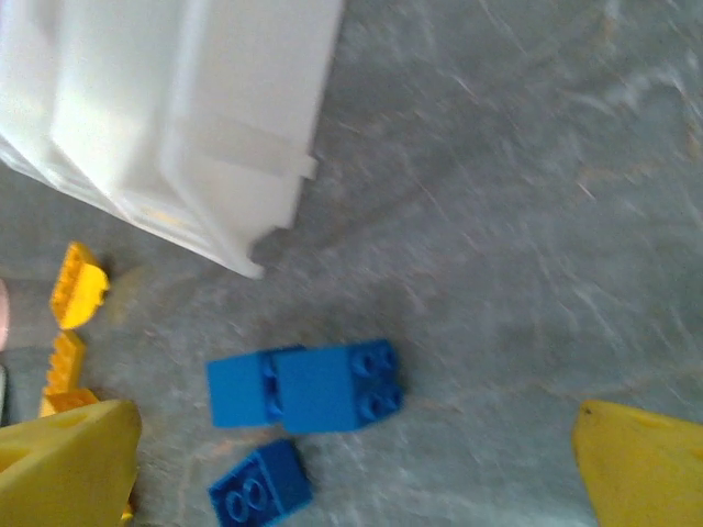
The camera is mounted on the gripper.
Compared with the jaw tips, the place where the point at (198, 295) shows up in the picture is higher.
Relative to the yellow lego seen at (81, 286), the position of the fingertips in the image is lower.
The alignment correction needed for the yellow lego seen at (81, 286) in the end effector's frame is 8.2 inches to the left and 3.4 inches down.
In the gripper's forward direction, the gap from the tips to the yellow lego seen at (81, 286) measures 8.4 inches.
